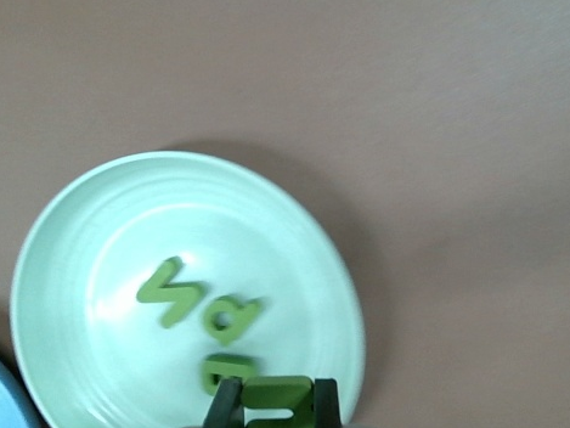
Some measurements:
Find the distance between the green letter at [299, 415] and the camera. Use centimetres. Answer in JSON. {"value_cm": 14.7}
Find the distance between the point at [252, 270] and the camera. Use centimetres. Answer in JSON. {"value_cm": 26.3}
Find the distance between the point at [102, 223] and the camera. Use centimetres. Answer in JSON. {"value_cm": 27.4}
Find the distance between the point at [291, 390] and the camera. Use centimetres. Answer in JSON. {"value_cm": 14.8}
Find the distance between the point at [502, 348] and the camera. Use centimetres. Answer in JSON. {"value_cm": 24.3}
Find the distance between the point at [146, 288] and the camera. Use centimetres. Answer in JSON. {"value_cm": 27.5}
